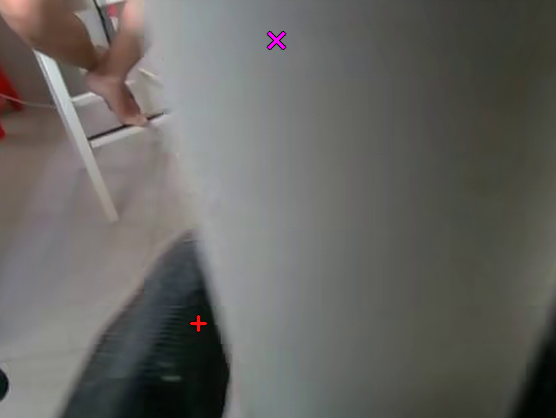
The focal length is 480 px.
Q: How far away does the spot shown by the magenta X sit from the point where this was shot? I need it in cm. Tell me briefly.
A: 5.1 cm or so.
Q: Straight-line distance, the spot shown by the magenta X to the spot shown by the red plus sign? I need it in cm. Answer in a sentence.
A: That's roughly 3.7 cm.
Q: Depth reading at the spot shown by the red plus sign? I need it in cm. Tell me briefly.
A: Looks like 6.5 cm.
